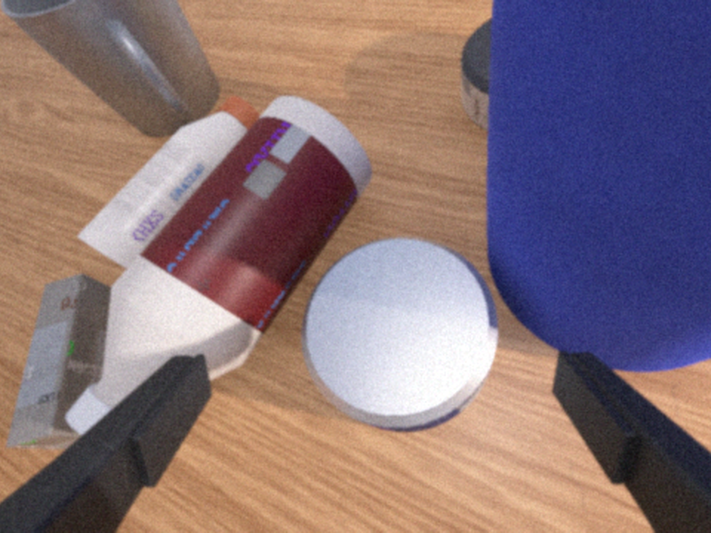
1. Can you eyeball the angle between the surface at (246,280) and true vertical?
32°
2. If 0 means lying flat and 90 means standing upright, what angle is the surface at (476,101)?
90°
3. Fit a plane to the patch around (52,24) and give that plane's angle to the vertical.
2°
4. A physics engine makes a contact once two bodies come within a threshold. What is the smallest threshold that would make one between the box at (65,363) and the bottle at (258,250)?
2.0 centimetres
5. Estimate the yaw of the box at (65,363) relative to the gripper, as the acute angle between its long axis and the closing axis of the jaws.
78°
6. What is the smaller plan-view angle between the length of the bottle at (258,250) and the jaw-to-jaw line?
58°
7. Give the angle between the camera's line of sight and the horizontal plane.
59°
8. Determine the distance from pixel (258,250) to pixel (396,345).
7.2 centimetres
